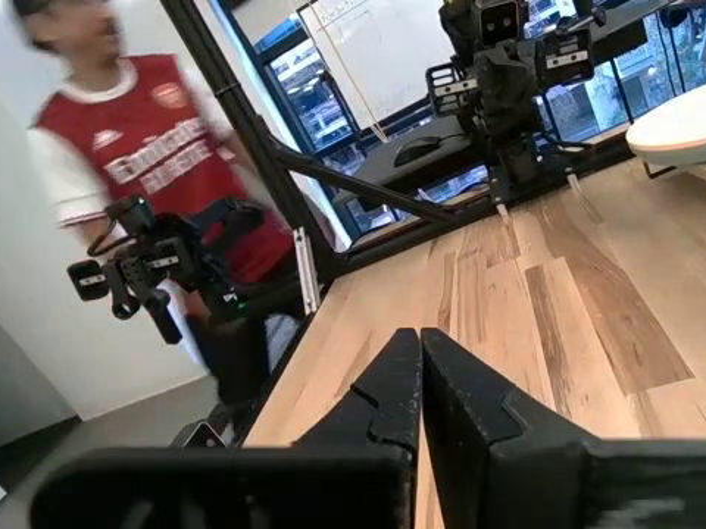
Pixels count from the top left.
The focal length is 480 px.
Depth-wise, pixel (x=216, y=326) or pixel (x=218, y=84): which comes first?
pixel (x=218, y=84)
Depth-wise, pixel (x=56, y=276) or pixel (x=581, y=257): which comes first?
pixel (x=581, y=257)
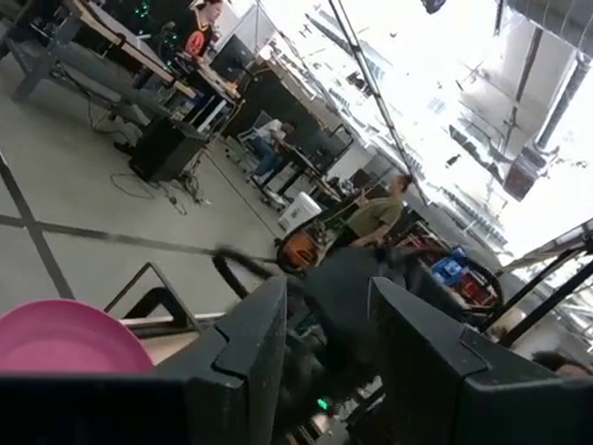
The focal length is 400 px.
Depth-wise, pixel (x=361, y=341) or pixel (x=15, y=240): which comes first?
pixel (x=361, y=341)
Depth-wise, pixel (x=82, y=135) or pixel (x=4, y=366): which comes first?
pixel (x=4, y=366)
